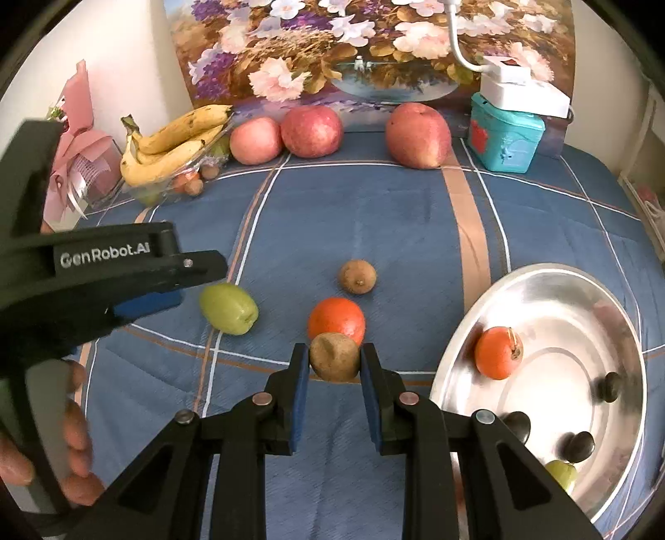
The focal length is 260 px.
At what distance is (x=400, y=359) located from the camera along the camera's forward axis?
0.16 metres

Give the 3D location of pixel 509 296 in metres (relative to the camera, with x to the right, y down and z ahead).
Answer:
(0.122, 0.008, 0.145)

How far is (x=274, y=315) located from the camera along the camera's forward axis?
19.1cm

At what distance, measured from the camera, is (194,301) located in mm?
210

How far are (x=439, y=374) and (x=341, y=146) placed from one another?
0.923 ft

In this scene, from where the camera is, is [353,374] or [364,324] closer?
[353,374]

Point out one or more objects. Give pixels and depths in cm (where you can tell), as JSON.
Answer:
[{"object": "flower painting", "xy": [353, 46]}, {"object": "steel plate", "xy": [590, 291]}, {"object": "teal box", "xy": [505, 139], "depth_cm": 19.3}, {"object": "small brown fruit", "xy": [335, 356], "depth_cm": 11.0}, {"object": "blue checked cloth", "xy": [374, 216], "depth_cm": 21.8}]

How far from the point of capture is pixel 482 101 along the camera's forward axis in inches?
7.50

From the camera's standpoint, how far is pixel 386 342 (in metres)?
0.17

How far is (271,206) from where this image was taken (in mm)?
247

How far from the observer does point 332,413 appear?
5.96 inches

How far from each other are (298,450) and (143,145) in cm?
42.6

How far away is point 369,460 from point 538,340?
15.2 cm

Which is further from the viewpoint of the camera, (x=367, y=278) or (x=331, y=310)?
(x=367, y=278)

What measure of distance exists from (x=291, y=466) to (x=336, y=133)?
319 mm

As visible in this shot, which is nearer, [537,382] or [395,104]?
[537,382]

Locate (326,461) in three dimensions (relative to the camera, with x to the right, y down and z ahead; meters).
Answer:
(-0.003, 0.114, 0.136)

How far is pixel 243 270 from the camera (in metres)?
0.22
